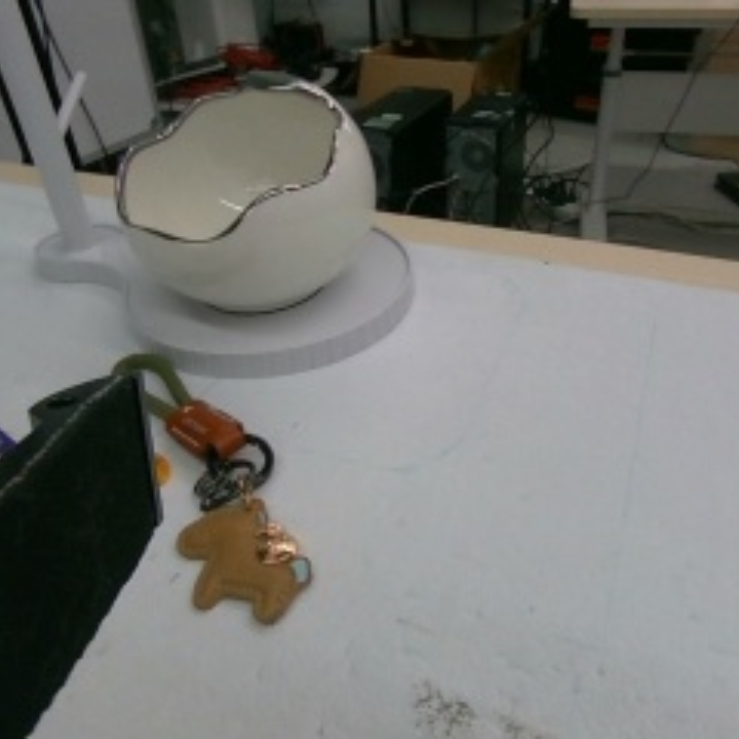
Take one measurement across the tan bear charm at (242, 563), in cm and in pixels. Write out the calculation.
True size: about 3.9 cm
Edges: (195, 604), (282, 530)
Size in pixels = sqrt((282 - 195)^2 + (604 - 530)^2) = 114 px
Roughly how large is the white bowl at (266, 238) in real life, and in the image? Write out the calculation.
True size: about 12.3 cm
Edges: (127, 232), (372, 171)
Size in pixels = sqrt((372 - 127)^2 + (232 - 171)^2) = 252 px
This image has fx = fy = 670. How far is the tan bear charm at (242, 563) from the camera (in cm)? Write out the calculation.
Distance from the camera = focal length * true size / size in pixels = 670 * 3.9 / 114 = 22.9 cm
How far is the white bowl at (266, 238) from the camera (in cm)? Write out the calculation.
Distance from the camera = focal length * true size / size in pixels = 670 * 12.3 / 252 = 32.7 cm
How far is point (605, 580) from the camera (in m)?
0.235
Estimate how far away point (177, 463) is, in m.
0.289
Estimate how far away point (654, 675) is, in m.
0.206
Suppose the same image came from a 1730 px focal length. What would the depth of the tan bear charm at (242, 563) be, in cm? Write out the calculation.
Distance from the camera = focal length * true size / size in pixels = 1730 * 3.9 / 114 = 59.2 cm
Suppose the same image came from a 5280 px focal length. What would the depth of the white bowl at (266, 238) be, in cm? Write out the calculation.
Distance from the camera = focal length * true size / size in pixels = 5280 * 12.3 / 252 = 257.7 cm
